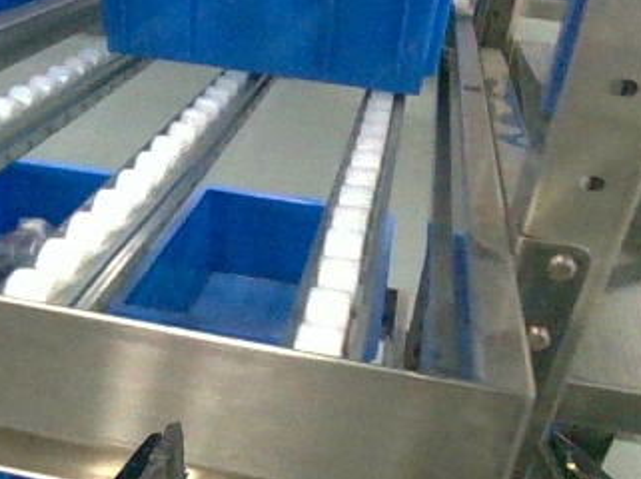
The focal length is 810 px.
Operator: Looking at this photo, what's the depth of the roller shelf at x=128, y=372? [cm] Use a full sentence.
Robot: The range from the camera to the roller shelf at x=128, y=372 is 32.6cm.
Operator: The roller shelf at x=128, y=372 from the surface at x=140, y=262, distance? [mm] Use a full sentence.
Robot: A straight line from the roller shelf at x=128, y=372 to the surface at x=140, y=262 would be 157mm long.
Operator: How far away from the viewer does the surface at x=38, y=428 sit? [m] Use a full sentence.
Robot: The range from the camera to the surface at x=38, y=428 is 0.348m.
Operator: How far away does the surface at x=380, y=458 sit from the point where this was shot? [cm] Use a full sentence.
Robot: The camera is separated from the surface at x=380, y=458 by 32.4cm.
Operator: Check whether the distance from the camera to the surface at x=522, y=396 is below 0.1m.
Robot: No
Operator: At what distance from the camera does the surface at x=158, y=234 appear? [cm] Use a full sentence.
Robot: Looking through the camera, the surface at x=158, y=234 is about 50.5cm away.
